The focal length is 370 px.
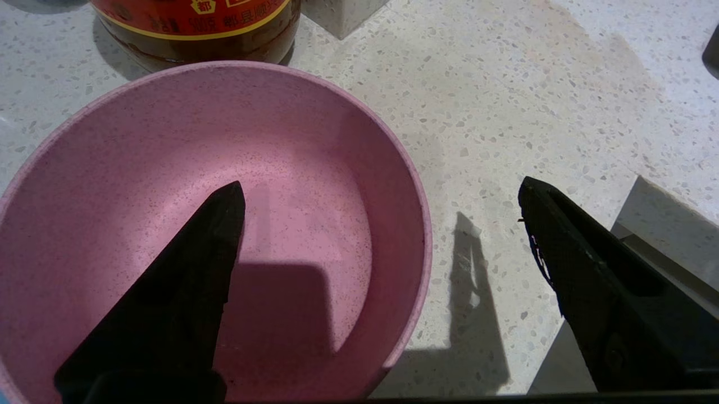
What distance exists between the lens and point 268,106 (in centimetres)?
13.9

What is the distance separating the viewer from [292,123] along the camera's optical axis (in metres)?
0.144

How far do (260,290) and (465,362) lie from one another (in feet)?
0.288

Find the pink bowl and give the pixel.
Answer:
(185, 213)

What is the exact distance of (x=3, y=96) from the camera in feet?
0.548

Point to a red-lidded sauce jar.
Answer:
[196,27]

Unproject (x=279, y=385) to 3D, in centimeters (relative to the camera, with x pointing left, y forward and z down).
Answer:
(2.9, 13.3, 6.5)

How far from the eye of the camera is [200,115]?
137 mm

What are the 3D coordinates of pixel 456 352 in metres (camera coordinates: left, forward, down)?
(-0.040, 0.148, 0.059)

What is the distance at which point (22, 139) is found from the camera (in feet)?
0.533

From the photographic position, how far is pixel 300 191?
0.155m

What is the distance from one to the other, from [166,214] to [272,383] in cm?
7.9

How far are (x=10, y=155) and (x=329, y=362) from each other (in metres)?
0.168

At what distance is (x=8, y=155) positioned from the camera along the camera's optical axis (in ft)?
0.526

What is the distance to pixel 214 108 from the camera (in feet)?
0.449

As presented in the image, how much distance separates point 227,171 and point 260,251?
3.7cm
